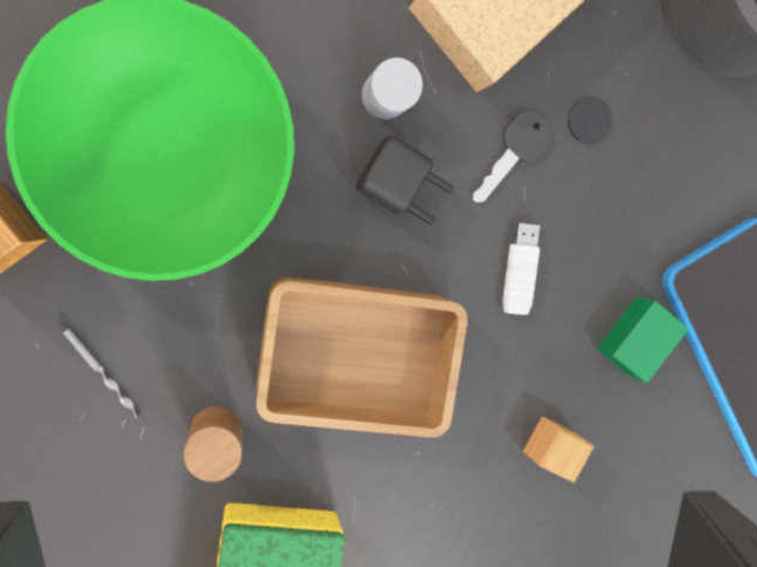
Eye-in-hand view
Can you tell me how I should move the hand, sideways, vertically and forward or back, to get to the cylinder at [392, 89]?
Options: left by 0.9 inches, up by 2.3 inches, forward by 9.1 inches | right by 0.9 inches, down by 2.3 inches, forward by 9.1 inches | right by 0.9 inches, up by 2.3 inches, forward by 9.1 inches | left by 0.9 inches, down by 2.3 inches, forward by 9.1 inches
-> right by 0.9 inches, up by 2.3 inches, forward by 9.1 inches
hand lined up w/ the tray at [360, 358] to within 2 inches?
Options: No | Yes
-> No
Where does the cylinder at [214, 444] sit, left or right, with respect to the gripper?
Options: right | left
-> left
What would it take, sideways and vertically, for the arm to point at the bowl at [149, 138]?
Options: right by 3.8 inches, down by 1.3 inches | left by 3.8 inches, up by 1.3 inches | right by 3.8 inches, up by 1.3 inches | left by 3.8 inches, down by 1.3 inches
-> left by 3.8 inches, up by 1.3 inches
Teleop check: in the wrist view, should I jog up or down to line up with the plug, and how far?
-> up by 0.6 inches
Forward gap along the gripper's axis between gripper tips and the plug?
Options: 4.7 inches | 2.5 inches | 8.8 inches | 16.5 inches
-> 8.8 inches
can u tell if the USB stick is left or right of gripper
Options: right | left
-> right
